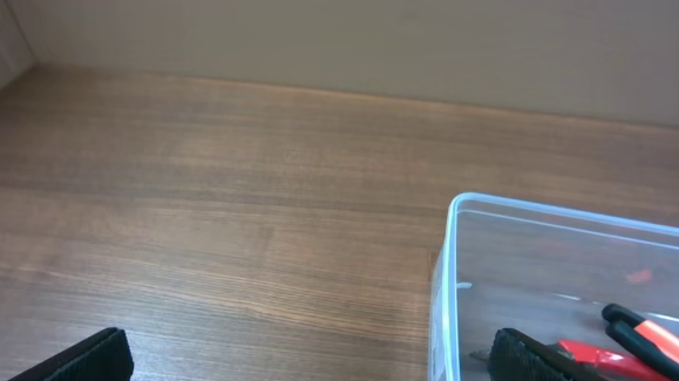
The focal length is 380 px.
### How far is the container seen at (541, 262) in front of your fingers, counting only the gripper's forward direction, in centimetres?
Around 21.3 centimetres to go.

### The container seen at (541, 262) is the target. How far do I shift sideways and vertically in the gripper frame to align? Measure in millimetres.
Shift 203 millimetres right and 116 millimetres down.

